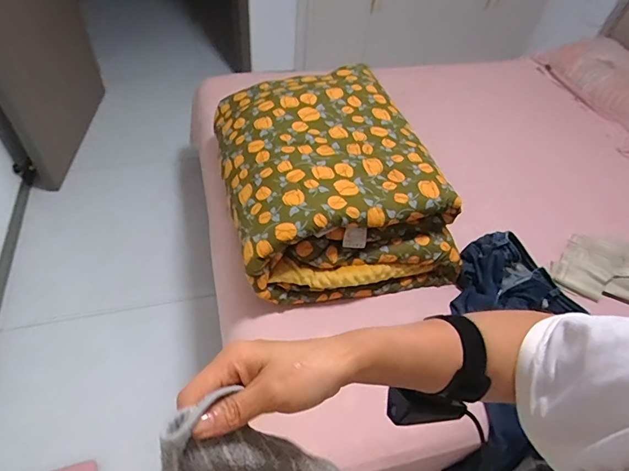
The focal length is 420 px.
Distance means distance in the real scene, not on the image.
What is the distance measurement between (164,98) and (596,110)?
2.09 metres

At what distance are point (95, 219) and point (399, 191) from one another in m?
1.49

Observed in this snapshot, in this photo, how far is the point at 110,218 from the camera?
6.303 feet

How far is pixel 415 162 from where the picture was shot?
100.8cm

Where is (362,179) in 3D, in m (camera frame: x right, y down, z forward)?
(0.109, -0.126, 0.949)

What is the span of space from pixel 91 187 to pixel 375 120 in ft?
4.63

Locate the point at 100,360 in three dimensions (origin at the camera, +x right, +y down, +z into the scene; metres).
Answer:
(-0.694, 0.406, 1.361)

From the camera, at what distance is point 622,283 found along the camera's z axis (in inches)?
43.46

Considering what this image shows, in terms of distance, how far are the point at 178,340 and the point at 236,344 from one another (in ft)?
4.02

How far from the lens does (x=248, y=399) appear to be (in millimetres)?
263

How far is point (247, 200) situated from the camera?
952mm

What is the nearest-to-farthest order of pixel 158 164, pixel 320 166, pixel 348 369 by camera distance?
pixel 348 369 → pixel 320 166 → pixel 158 164

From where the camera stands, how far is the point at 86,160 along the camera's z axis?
1.92 metres

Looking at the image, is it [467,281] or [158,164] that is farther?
[158,164]

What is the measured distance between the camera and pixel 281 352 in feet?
0.92

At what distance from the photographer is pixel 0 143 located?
1.66 metres

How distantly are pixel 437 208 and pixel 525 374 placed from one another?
655 mm

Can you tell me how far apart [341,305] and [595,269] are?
2.327ft

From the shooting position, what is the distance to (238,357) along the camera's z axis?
0.898 feet

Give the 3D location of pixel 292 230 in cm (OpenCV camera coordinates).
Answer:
(-4.5, -1.0, 85.2)

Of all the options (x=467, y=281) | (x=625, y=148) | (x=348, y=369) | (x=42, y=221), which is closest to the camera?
(x=348, y=369)

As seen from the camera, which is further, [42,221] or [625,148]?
[42,221]

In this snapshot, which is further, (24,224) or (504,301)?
(24,224)
